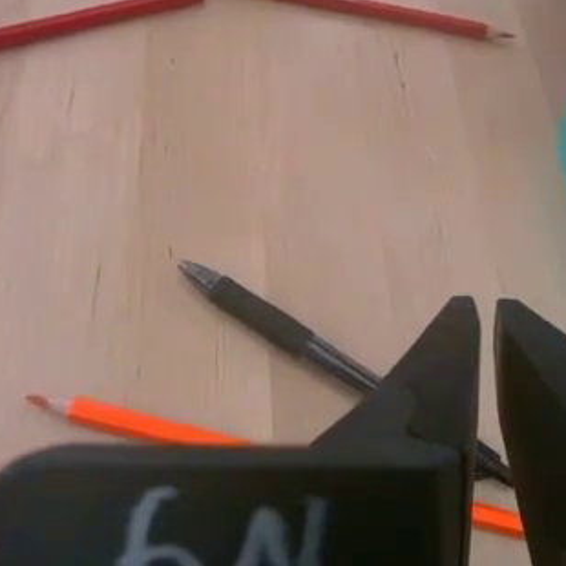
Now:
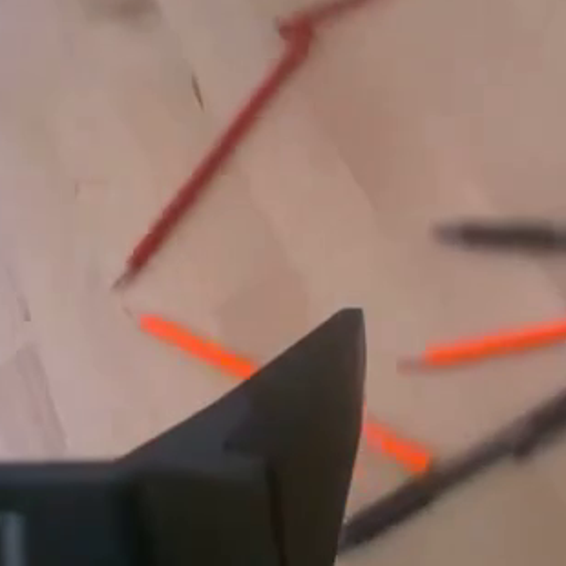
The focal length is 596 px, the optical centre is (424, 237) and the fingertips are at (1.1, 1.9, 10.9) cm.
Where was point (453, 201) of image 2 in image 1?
[232, 241]
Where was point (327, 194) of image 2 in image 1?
[96, 154]
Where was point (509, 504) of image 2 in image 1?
out of view
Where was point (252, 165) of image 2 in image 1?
[36, 74]
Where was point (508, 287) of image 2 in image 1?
[221, 374]
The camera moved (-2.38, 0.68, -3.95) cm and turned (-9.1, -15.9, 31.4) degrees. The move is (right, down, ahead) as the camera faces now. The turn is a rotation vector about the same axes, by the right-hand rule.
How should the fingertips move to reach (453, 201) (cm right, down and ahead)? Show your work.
Match in image 1: (232, 241)
Lens distortion: small
Corrected for the turn = (232, 241) rotated by (9.1, 15.9, -31.4) degrees = (400, 204)
Shift in x = 400 - 453 = -53 px
Pixels from centre = 400 - 424 = -24 px
Depth = (focal length * move right - pixels from centre * move ahead) / shift = (596 * (-2.38) - (-24) * (-3.95)) / (-53) = (-1418.48 - 94.8) / (-53) = -1513.28 / (-53) = 28.6 cm
Right of the camera = (x - centre x) * depth / focal length = (453 - 424) * 28.6 / 596 = 1.4 cm
Down from the camera = (y - centre y) * depth / focal length = (201 - 237) * 28.6 / 596 = -1.7 cm
Offset = (right, down, depth) - fingertips = (1.4, -1.7, 28.6) - (1.1, 1.9, 10.9) = (0.3, -3.6, 17.7) cm
Is that point where the fingertips would close? no
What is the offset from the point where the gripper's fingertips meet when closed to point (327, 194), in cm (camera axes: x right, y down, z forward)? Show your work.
Match in image 1: (96, 154)
Lens distortion: small
Corrected for the turn = (96, 154) rotated by (9.1, 15.9, -31.4) degrees = (259, 200)
Shift in x = 259 - 327 = -68 px
Pixels from centre = 259 - 424 = -165 px
Depth = (focal length * move right - pixels from centre * move ahead) / shift = (596 * (-2.38) - (-165) * (-3.95)) / (-68) = (-1418.48 - 651.75) / (-68) = -2070.23 / (-68) = 30.4 cm
Right of the camera = (x - centre x) * depth / focal length = (327 - 424) * 30.4 / 596 = -4.9 cm
Down from the camera = (y - centre y) * depth / focal length = (194 - 237) * 30.4 / 596 = -2.2 cm
Offset = (right, down, depth) - fingertips = (-4.9, -2.2, 30.4) - (1.1, 1.9, 10.9) = (-6.0, -4.1, 19.5) cm
Is that point where the fingertips would close? no
